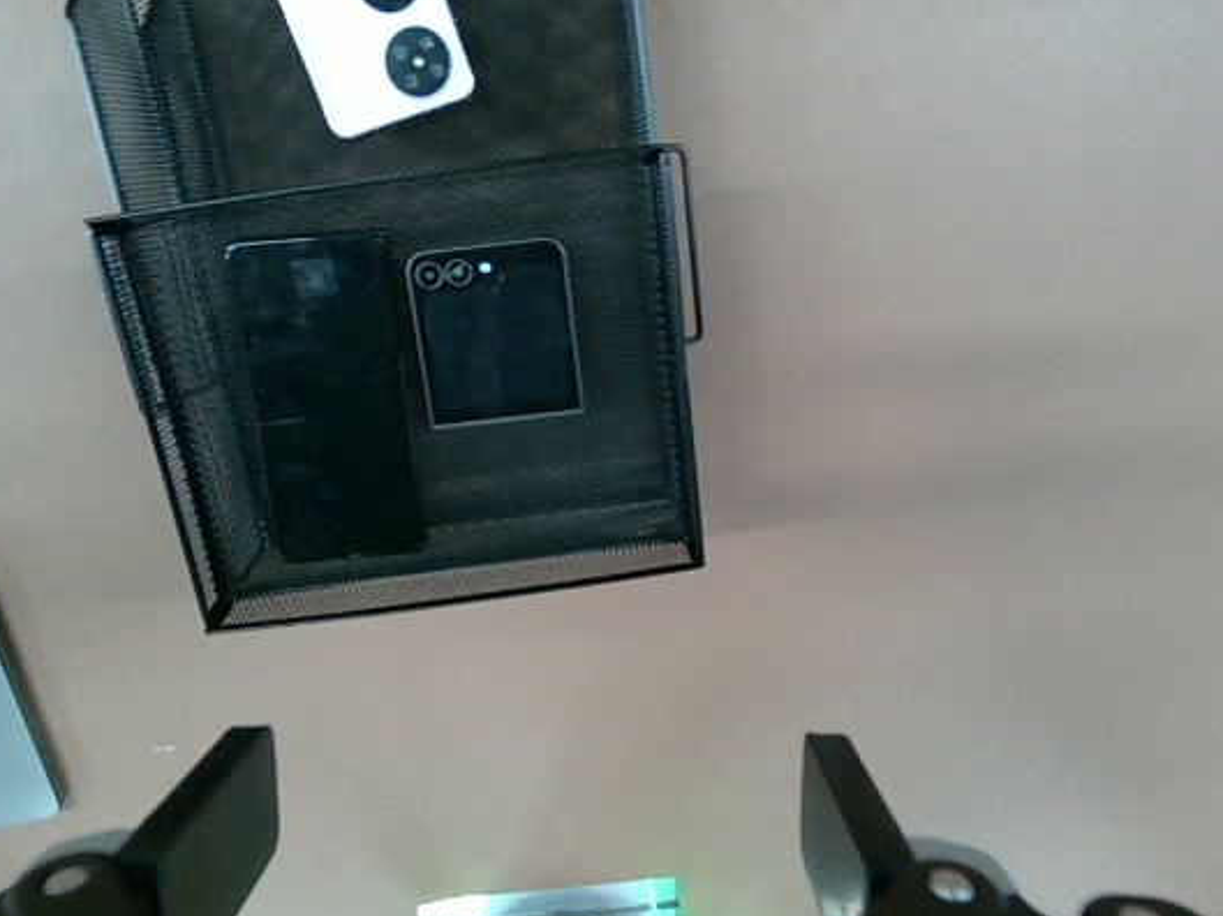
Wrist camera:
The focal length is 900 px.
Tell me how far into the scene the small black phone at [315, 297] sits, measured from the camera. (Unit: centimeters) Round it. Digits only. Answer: 40
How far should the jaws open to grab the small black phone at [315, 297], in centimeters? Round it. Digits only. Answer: 7
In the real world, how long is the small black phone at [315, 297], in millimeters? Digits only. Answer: 156
